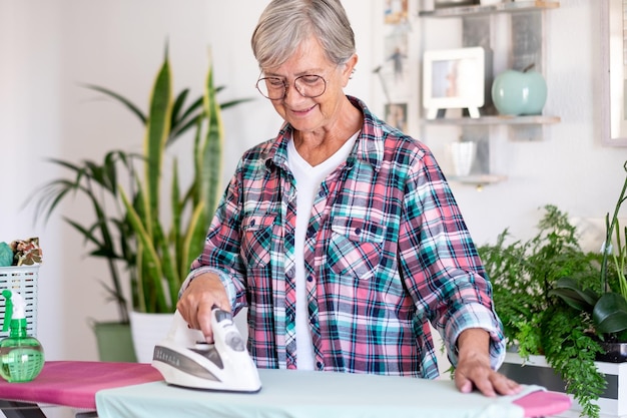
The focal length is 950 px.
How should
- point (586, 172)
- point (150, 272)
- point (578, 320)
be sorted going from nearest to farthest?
point (578, 320), point (586, 172), point (150, 272)

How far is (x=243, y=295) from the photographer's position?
6.50 ft

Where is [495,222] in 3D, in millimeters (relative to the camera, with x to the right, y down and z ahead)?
(628, 45, 3289)

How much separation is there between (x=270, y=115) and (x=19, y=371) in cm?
218

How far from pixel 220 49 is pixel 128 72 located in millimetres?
549

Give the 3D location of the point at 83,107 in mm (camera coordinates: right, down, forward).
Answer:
(-1082, -476, 4477)

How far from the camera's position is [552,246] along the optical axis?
2910 millimetres

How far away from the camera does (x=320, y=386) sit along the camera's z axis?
5.36 ft

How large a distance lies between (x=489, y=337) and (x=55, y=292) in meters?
3.26

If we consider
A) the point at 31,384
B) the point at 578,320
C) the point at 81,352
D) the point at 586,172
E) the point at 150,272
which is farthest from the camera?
the point at 81,352

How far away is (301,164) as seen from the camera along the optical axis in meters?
1.94

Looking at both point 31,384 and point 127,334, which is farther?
point 127,334

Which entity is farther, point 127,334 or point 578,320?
point 127,334

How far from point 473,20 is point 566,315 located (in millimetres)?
1193

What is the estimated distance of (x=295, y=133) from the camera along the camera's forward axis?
201 centimetres

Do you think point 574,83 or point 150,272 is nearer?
point 574,83

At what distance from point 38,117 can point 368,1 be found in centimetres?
179

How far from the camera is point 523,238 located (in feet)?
10.5

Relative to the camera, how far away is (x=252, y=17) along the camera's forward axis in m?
3.93

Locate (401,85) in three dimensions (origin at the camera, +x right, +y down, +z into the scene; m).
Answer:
(0.32, -0.45, 3.47)

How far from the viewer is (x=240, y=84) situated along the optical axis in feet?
13.1

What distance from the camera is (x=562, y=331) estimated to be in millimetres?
2525

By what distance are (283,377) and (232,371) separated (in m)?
0.15
